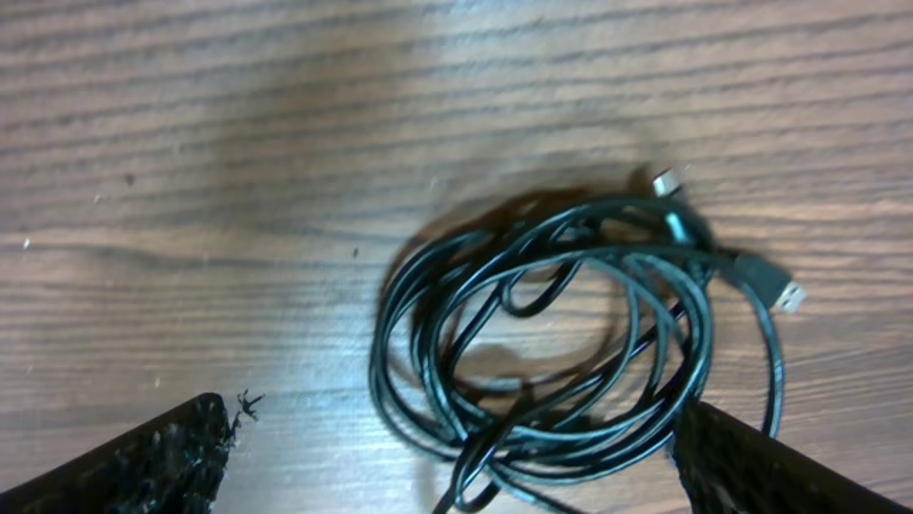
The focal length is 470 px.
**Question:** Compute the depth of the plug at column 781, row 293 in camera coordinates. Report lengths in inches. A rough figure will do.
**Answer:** Approximately 7 in.

